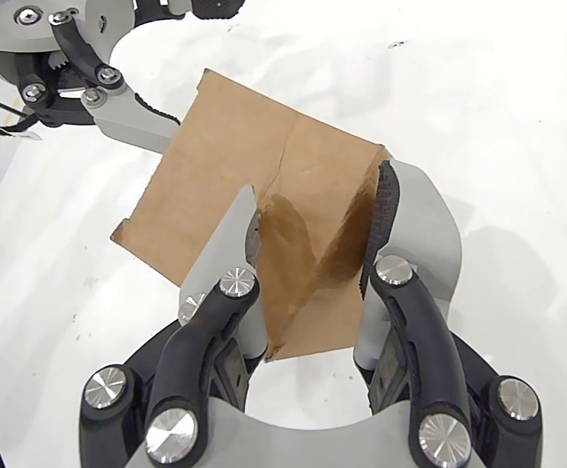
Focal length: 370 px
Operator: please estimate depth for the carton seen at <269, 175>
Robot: 12.7 centimetres.
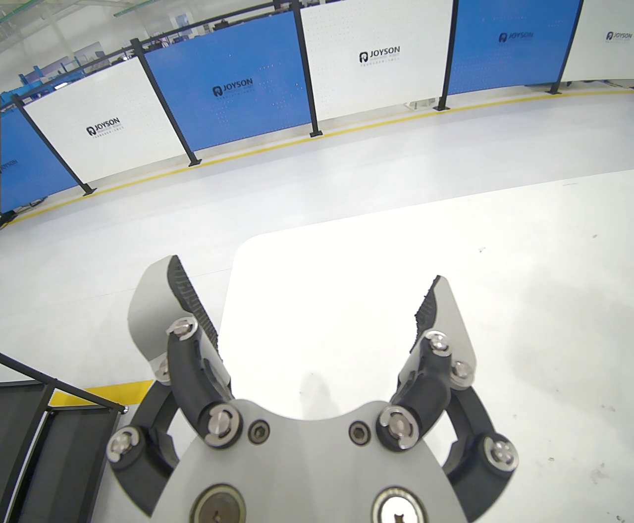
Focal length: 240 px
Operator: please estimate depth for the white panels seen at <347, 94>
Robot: 235.1 centimetres.
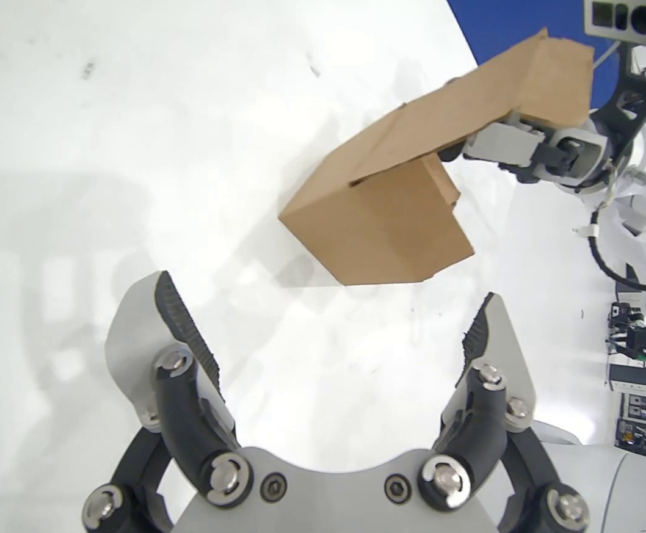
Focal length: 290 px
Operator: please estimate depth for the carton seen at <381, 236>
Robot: 18.1 centimetres.
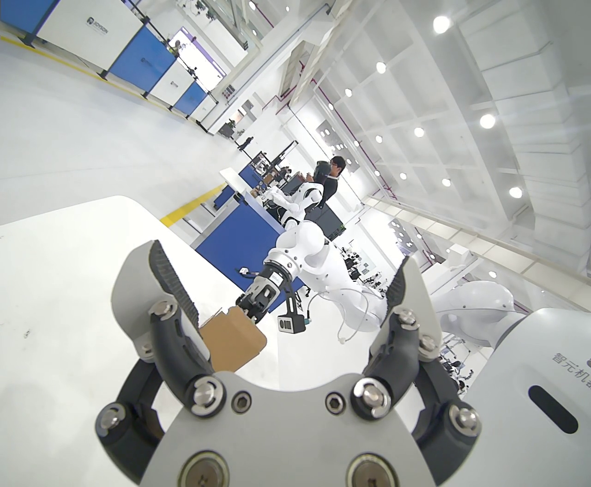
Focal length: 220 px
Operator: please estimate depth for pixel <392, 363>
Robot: 7.2 centimetres.
